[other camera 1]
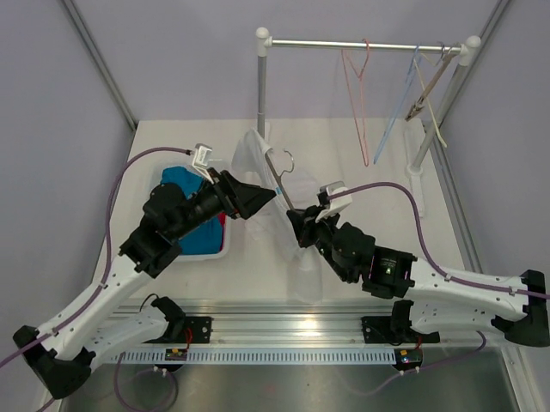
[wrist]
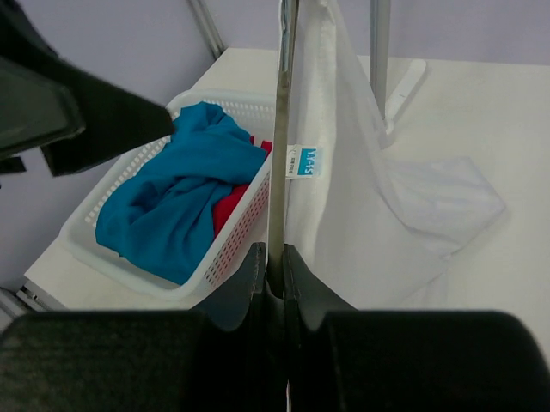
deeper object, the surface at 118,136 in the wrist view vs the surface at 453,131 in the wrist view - the surface at 453,131 in the wrist view
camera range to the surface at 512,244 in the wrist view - 412 millimetres
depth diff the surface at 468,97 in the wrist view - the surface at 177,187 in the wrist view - 138 millimetres
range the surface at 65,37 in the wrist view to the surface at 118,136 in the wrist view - 587 millimetres
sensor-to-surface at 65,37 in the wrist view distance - 598 millimetres
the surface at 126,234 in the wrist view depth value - 414 millimetres
